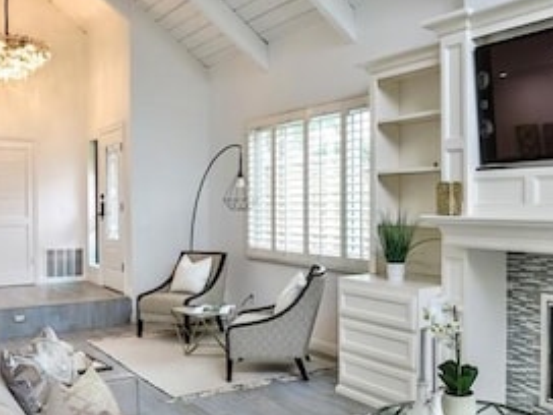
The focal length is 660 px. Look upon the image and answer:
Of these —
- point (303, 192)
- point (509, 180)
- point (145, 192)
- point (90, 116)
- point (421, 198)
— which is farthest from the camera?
point (90, 116)

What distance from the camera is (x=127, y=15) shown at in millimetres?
7701

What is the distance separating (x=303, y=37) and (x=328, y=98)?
2.42 feet

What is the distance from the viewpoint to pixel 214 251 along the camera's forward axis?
25.9 ft

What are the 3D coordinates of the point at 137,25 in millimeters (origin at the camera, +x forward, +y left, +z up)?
(7758, 1572, 2083)

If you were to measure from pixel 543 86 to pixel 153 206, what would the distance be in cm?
524

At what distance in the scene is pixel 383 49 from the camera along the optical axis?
5.32m

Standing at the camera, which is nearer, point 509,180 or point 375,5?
point 509,180

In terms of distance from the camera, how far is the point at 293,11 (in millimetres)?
6220

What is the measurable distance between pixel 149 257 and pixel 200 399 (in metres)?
3.31

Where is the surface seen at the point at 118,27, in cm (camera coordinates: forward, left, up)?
(805, 184, 213)

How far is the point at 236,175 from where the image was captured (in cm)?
755

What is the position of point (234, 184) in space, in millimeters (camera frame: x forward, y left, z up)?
(7431, 446, 259)

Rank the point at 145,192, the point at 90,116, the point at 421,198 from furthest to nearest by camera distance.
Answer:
the point at 90,116
the point at 145,192
the point at 421,198

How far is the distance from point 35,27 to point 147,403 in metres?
6.10

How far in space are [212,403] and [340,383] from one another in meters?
0.95

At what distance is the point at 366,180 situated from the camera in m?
5.56

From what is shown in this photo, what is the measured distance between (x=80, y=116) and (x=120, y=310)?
3007 millimetres

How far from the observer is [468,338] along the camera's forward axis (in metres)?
4.11

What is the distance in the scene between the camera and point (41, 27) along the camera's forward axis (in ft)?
29.8

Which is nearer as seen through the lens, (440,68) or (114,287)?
(440,68)

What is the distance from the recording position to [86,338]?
7.14 metres
